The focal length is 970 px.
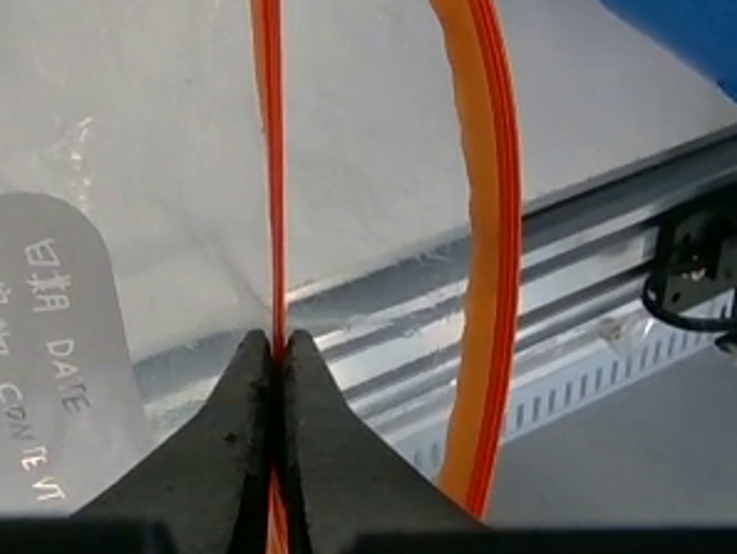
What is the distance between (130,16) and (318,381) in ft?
0.758

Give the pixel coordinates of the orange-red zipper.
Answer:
(259, 3)

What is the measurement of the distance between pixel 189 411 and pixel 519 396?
0.201m

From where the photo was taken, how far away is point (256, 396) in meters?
0.117

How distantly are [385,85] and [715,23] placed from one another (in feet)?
0.406

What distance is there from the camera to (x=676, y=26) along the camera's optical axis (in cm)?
36.2

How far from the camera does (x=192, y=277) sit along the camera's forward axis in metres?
0.388

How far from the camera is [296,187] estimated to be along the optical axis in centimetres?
39.3

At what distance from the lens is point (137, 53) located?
32.5cm

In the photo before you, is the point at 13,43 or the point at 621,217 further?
the point at 621,217

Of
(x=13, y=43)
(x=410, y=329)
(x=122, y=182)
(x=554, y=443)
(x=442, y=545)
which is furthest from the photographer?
(x=554, y=443)

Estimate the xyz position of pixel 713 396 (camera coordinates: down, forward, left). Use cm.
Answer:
(7.6, 66.1, -22.4)

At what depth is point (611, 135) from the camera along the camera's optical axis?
1.575 feet

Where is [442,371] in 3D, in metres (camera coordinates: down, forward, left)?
(0.046, 0.502, -0.036)

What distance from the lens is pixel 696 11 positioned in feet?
1.136

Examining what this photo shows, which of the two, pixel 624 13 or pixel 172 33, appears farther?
pixel 624 13

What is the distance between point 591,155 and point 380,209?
121 millimetres

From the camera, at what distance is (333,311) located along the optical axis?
1.445 feet
